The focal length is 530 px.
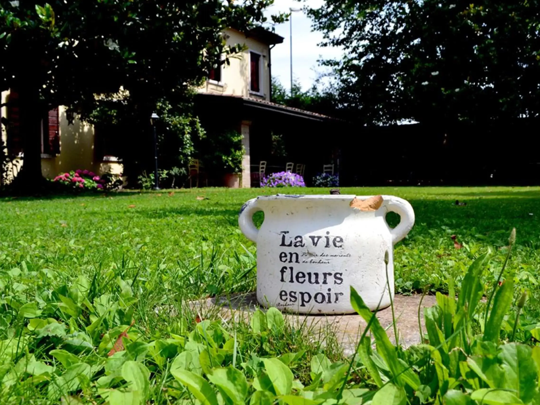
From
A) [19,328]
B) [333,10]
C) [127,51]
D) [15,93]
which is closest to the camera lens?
[19,328]

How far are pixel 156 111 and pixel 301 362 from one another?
47.8ft

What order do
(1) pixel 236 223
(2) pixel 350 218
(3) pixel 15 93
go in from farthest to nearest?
(3) pixel 15 93, (1) pixel 236 223, (2) pixel 350 218

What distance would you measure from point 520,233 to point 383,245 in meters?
2.74

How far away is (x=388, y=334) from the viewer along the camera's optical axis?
5.48 ft

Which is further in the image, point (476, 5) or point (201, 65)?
point (476, 5)

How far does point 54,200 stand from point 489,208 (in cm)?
755

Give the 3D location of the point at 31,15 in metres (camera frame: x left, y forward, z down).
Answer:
(4.15, 9.60, -3.26)

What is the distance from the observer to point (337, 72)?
25.2 meters

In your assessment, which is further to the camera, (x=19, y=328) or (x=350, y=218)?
(x=350, y=218)

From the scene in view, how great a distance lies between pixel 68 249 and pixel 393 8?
2246 cm

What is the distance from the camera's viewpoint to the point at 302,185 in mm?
18961

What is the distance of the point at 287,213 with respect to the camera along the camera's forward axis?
6.37 feet

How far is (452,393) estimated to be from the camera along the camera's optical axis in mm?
1027

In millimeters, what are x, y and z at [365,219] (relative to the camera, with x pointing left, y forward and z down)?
(-348, 1915, 63)

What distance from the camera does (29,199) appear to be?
1035 centimetres

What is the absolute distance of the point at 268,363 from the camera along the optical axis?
118 cm

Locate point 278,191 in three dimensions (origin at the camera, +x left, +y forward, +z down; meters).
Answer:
(-0.21, 13.23, -0.27)

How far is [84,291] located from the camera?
2028 millimetres

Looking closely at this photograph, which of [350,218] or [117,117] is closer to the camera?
[350,218]

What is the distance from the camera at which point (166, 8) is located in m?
10.9

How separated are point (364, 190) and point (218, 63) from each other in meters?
4.46

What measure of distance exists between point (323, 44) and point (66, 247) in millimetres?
23374
